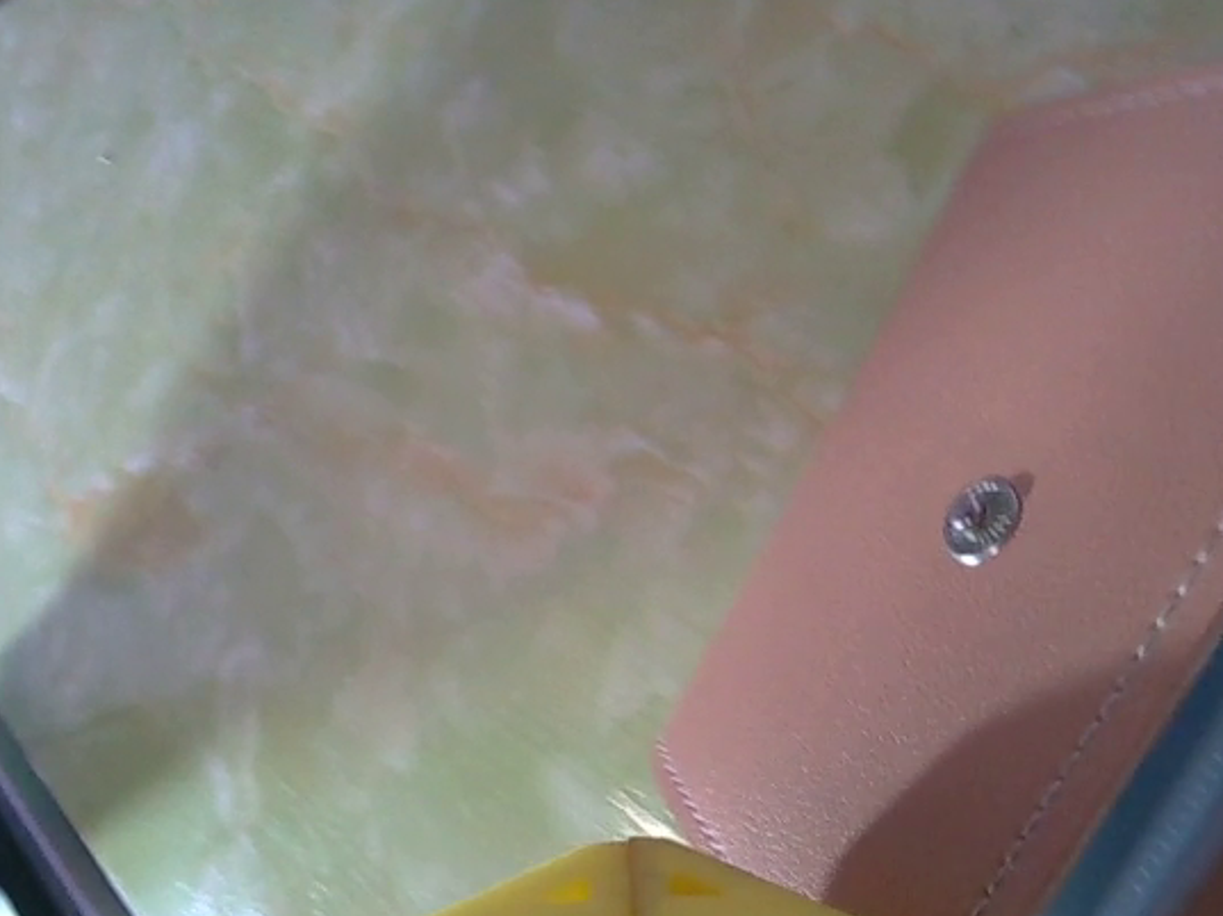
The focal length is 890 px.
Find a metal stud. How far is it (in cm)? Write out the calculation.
Pixel: (982, 518)
Edges: (950, 551), (1014, 487)
Apparent size = sqrt((1014 - 950)^2 + (551 - 487)^2) = 91 px
True size: about 1.1 cm
Depth = focal length * true size / apparent size = 890 * 1.1 / 91 = 10.8 cm
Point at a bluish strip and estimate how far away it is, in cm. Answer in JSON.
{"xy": [1199, 787], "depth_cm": 10.6}
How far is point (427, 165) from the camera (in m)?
0.21
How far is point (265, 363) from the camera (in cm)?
23.4
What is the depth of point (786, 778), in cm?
12.2
